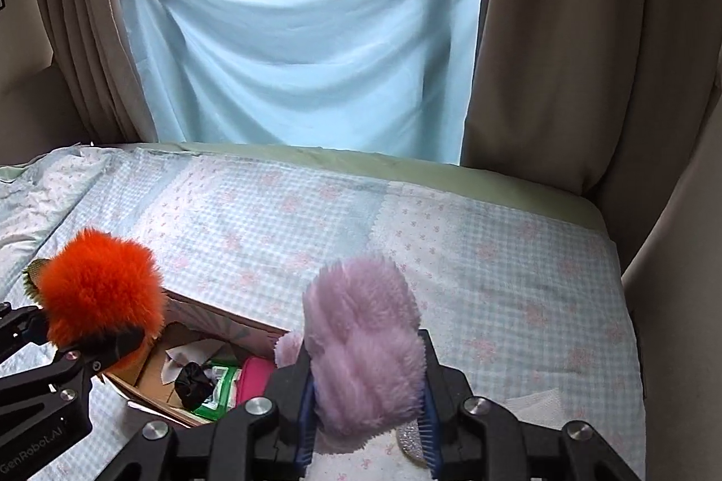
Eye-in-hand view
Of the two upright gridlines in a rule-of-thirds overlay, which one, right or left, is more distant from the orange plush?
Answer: Right.
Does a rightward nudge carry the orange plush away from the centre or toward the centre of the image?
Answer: Toward the centre.
